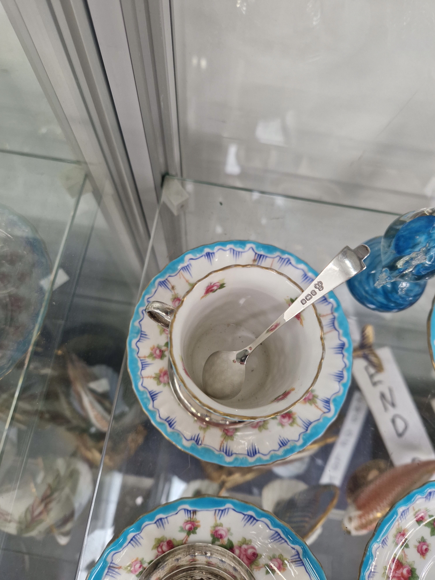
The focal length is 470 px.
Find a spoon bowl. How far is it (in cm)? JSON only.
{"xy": [223, 374], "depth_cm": 22.3}
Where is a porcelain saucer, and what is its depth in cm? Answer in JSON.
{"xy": [257, 432], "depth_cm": 22.9}
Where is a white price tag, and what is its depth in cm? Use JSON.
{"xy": [346, 442], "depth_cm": 27.2}
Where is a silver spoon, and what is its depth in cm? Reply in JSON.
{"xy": [235, 361], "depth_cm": 22.4}
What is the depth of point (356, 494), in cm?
26.0
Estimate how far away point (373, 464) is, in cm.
26.7
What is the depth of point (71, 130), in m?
0.232
